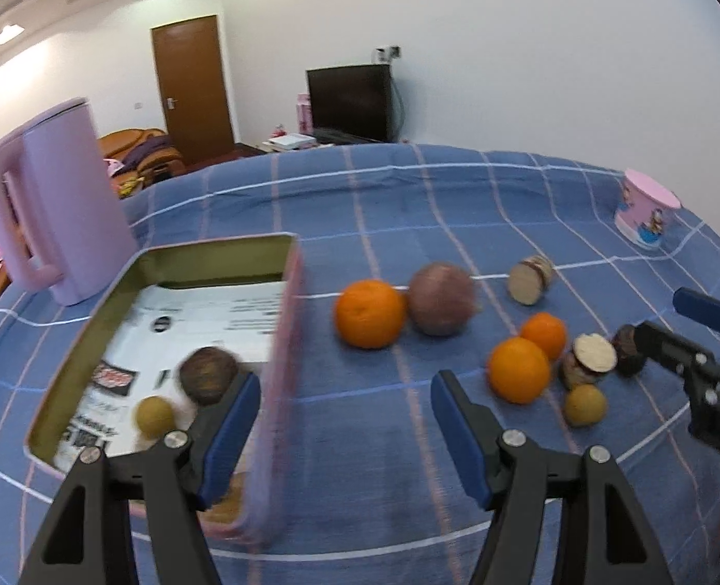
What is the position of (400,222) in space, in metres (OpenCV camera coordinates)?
(0.044, -0.075, 0.330)

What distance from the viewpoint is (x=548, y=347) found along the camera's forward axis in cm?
16.9

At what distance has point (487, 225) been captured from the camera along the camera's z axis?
32.9 centimetres

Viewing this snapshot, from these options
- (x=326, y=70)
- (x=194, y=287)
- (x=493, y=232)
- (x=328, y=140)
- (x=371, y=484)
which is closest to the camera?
(x=371, y=484)

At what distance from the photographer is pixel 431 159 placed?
1.171 ft

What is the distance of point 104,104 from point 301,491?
14.091ft

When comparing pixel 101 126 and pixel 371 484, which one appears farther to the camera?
pixel 101 126

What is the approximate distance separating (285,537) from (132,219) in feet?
1.38

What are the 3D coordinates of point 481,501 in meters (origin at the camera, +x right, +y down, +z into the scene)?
(0.031, 0.051, 0.061)

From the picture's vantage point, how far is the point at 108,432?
0.14 metres

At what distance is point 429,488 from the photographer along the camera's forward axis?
0.13 metres

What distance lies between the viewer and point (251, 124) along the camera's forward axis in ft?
10.46

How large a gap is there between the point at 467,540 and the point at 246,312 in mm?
207

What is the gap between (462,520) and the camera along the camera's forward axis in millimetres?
114

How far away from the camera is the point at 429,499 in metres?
0.12

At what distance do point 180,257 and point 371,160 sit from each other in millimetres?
240

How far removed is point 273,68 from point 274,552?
313.6cm

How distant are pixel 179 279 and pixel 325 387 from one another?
16.8 cm

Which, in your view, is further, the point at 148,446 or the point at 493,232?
the point at 493,232

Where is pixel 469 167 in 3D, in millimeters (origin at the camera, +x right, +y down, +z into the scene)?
(137, -154, 354)

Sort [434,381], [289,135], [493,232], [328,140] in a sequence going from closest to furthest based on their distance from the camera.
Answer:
[434,381]
[493,232]
[328,140]
[289,135]

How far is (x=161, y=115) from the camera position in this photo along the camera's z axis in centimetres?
285.8

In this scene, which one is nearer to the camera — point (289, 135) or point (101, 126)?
point (289, 135)
